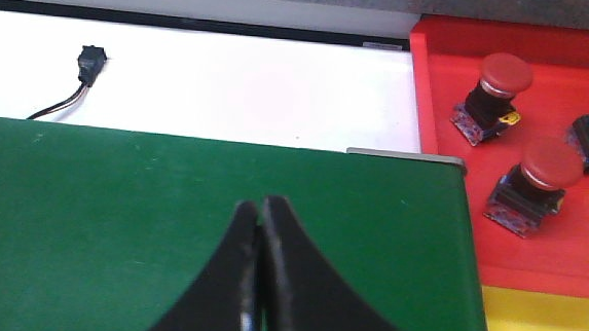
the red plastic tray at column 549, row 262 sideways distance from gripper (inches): right by 8
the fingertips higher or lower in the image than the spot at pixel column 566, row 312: higher
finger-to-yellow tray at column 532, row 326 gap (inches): 12
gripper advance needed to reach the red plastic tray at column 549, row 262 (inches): 8
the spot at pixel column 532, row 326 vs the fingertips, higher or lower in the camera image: lower
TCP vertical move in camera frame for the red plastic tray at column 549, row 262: down
